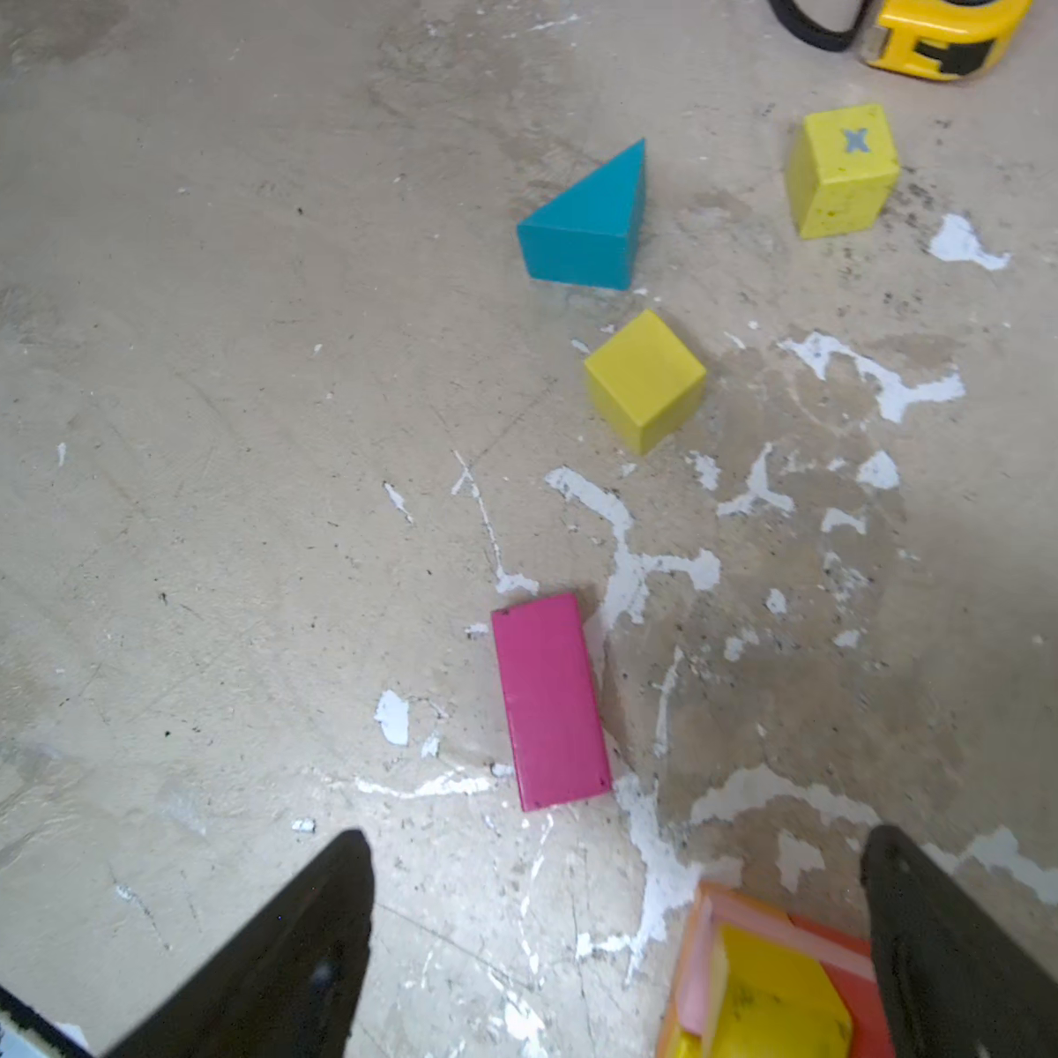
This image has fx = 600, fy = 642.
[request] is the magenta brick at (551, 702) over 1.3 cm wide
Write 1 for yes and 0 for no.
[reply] 1
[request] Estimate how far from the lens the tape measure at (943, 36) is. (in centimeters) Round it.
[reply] I'd say 23 cm.
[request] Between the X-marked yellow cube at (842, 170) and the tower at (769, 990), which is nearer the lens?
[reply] Closer: the tower
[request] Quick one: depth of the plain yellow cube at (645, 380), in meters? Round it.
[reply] Maybe 0.20 m.
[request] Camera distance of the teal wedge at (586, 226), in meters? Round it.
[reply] It's roughly 0.21 m from the lens.
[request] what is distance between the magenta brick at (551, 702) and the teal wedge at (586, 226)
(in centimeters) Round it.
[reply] It comes to 15 cm.
